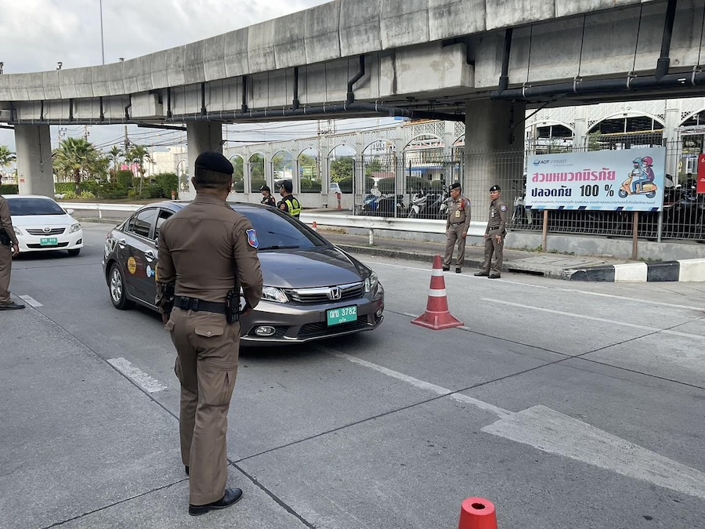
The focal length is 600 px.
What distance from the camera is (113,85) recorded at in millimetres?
25797

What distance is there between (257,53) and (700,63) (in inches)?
509

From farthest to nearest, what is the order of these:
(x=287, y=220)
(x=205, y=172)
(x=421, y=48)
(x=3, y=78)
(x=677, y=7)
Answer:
(x=3, y=78) → (x=421, y=48) → (x=677, y=7) → (x=287, y=220) → (x=205, y=172)

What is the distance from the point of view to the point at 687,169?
13789 mm

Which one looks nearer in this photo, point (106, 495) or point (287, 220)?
point (106, 495)

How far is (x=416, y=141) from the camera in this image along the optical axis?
4197cm

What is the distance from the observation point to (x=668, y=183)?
14078 millimetres

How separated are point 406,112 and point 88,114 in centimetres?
1820

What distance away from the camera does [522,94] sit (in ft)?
43.6

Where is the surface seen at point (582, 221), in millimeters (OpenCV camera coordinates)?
(5354, -1003, 13930)

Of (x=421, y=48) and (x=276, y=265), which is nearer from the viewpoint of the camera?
(x=276, y=265)

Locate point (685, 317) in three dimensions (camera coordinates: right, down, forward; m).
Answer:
(4.52, 0.72, 8.12)

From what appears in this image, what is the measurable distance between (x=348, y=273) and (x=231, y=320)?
302 cm

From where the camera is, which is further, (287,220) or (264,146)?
(264,146)

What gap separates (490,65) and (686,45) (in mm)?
4185

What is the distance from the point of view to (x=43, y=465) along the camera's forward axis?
12.2 feet

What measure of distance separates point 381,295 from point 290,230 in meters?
1.53

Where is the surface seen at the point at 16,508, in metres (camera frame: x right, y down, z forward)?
(-1.82, 1.32, 3.24)

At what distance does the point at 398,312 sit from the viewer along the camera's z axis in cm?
820

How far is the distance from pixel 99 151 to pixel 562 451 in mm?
65726

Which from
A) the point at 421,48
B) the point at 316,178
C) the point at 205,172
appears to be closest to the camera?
the point at 205,172

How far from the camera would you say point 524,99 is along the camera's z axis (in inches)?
560

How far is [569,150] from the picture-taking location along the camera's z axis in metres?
15.5
